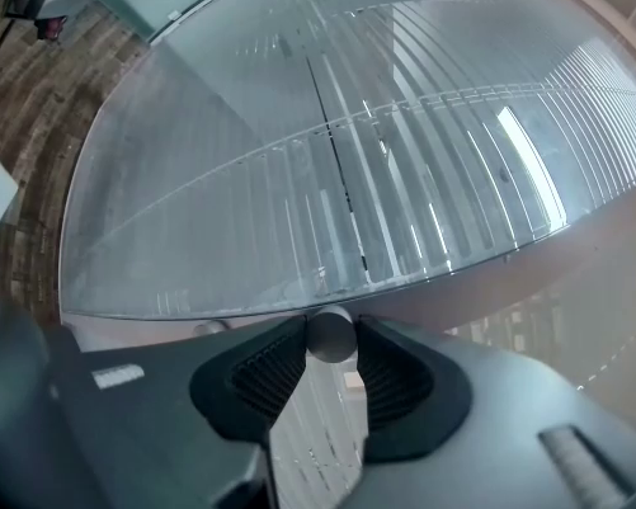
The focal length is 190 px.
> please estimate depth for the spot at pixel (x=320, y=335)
It's 10.7 centimetres away.
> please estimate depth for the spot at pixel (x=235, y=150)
It's 18.5 centimetres away.
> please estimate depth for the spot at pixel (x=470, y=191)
It's 10.5 centimetres away.
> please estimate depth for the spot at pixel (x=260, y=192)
It's 16.7 centimetres away.
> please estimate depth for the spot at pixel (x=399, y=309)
It's 11.2 centimetres away.
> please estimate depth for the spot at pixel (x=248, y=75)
It's 20.5 centimetres away.
